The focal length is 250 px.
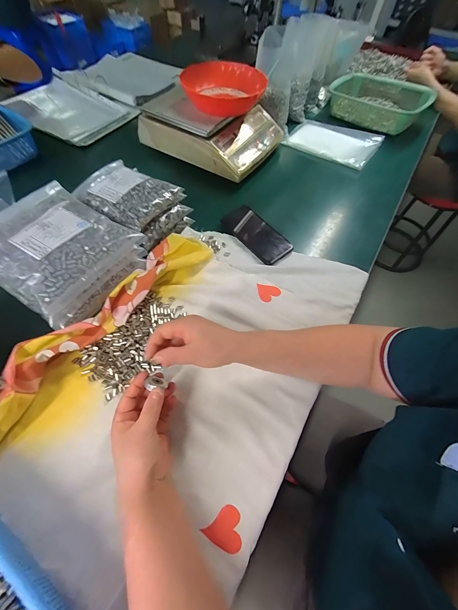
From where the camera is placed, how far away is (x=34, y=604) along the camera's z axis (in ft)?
0.735

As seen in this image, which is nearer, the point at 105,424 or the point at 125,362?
the point at 105,424

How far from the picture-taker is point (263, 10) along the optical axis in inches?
41.84

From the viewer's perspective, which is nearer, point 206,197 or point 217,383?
point 217,383

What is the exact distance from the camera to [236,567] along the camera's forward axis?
0.289 m

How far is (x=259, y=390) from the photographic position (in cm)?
39.4

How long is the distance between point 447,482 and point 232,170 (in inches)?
25.55

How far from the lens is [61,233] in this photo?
39.6 cm

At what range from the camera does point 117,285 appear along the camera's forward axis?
43.0 centimetres

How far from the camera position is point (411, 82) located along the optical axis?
2.694 feet

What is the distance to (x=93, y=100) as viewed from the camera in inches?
32.66

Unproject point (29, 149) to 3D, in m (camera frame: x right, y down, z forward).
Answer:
(-0.520, -0.405, 0.661)

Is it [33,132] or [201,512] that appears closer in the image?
[201,512]

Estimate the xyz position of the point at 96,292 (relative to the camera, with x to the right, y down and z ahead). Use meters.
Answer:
(-0.223, -0.021, 0.428)

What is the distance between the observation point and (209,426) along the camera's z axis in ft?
1.192

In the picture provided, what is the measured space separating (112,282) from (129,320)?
0.242ft

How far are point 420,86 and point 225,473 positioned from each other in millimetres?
1210

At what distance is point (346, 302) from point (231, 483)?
35.3 cm

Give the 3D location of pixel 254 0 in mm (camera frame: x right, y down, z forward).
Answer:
(103, -1258, 1047)

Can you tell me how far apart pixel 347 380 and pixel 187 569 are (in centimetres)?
27.3

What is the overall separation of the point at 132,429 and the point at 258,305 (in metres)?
0.282

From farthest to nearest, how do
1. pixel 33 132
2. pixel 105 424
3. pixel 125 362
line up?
pixel 33 132 → pixel 125 362 → pixel 105 424

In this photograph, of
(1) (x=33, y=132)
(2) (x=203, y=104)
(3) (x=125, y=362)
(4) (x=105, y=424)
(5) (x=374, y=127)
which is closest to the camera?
(4) (x=105, y=424)
